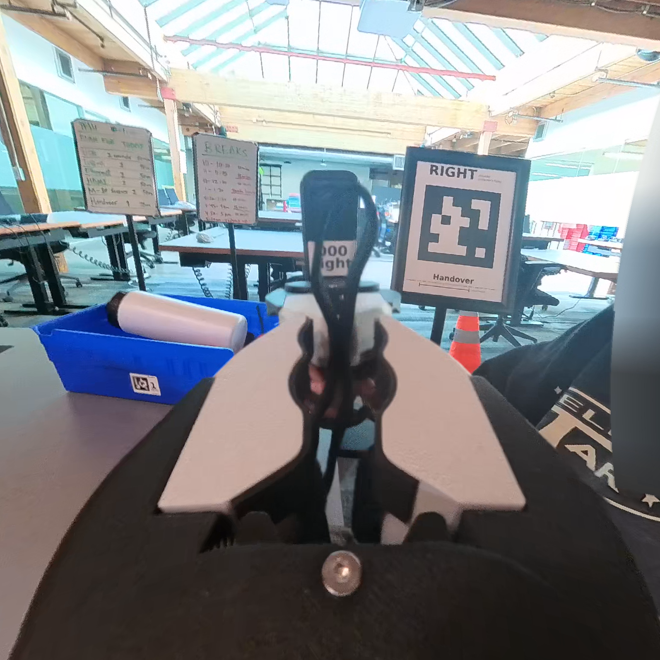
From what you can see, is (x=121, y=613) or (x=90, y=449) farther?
(x=90, y=449)

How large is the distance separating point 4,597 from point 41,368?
0.424m

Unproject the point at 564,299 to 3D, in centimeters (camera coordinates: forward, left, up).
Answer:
(381.5, -278.5, 33.5)

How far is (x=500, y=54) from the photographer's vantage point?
5.048 meters

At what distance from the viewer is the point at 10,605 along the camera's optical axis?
0.781 feet

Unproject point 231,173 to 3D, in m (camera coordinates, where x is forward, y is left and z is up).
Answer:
(1.429, 0.398, 0.637)

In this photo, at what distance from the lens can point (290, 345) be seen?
4.20 inches

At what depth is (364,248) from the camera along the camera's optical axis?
175 mm

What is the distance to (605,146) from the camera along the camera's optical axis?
4828mm

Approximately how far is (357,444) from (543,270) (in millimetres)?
2459

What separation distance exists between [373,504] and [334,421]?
200mm

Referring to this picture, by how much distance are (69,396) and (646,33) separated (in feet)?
19.369

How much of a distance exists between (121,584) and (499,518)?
6.3 centimetres

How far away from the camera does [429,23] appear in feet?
15.957

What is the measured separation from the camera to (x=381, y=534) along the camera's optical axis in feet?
0.936

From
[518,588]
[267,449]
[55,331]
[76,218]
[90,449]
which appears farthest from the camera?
[76,218]

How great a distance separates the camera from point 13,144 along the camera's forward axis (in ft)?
12.041

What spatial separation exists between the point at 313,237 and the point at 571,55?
643.3cm

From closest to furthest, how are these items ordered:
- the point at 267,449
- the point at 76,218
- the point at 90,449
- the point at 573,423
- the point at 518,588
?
the point at 518,588
the point at 267,449
the point at 573,423
the point at 90,449
the point at 76,218

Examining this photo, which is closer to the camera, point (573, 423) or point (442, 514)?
point (442, 514)

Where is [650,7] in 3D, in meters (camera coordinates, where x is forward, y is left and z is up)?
(3.483, -3.378, 3.356)

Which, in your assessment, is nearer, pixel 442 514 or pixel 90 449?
pixel 442 514

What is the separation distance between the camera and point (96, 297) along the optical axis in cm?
341.4
